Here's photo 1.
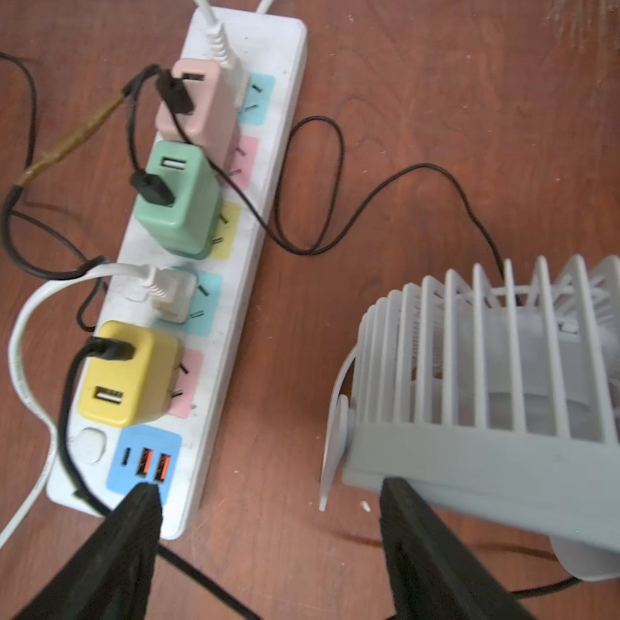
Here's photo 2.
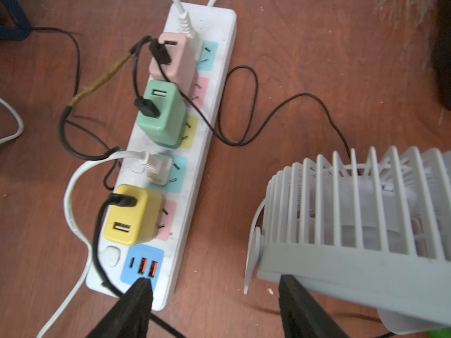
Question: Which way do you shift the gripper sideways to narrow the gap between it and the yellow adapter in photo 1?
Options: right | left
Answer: left

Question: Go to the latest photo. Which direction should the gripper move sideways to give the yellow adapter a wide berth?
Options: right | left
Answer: right

